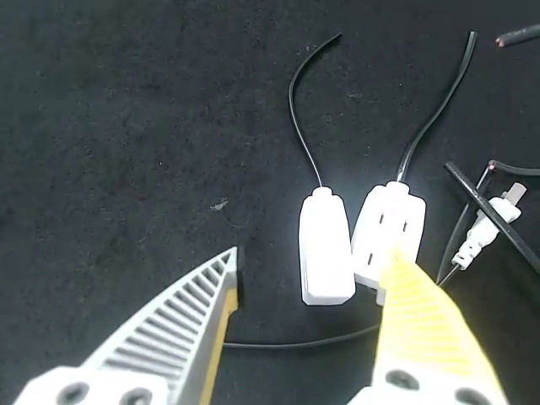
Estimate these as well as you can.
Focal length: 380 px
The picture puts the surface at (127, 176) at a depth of 8 inches.
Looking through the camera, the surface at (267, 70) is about 9 inches away.
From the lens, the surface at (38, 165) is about 8 inches away.
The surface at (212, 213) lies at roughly 8 inches from the camera.
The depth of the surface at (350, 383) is 7 inches.
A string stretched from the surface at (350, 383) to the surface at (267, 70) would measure 7 inches.
